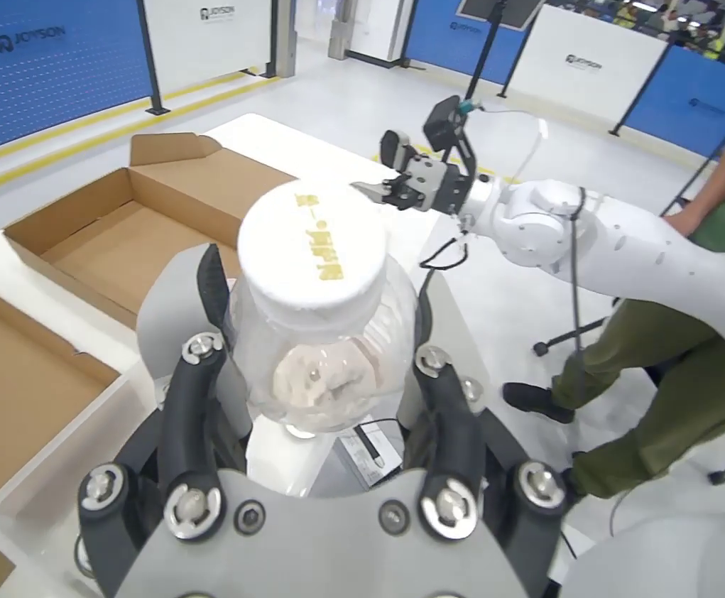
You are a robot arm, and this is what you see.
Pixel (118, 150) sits 201.1 centimetres from the camera.
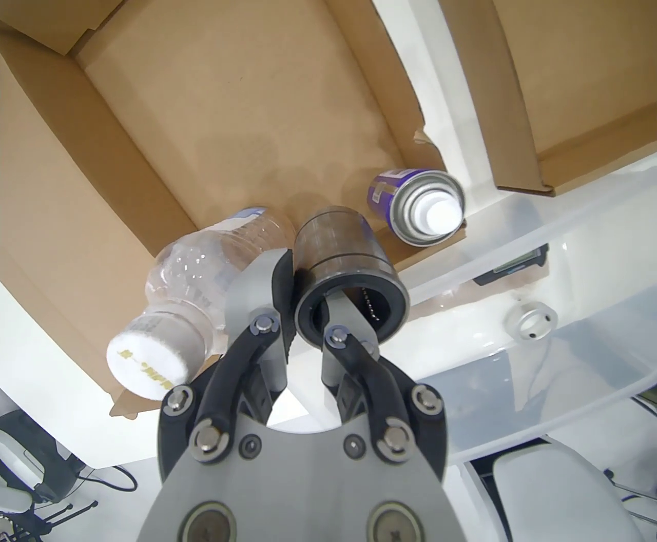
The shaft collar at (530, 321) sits 26.0 centimetres from the camera.
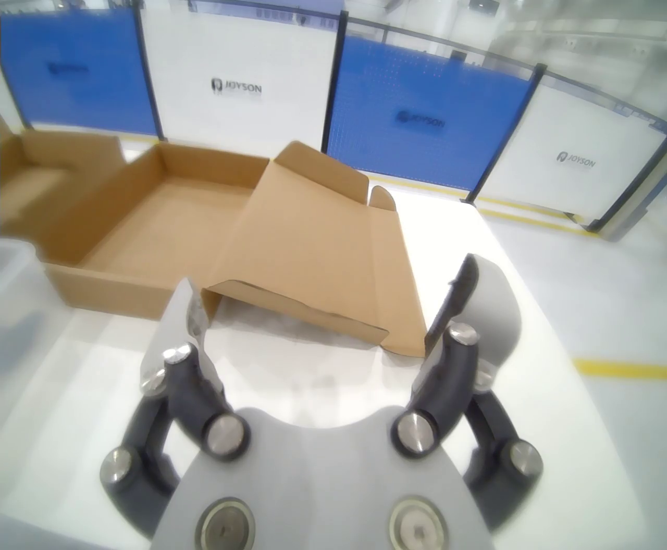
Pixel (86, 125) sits 220.5 centimetres from the camera.
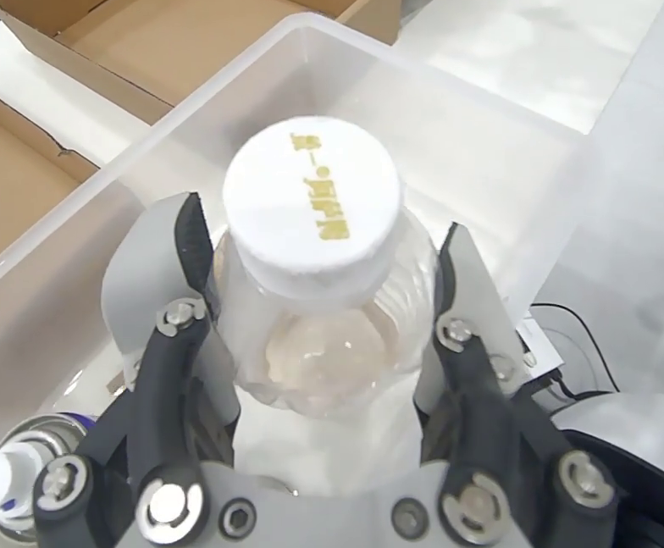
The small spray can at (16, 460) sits 13.1 centimetres from the camera.
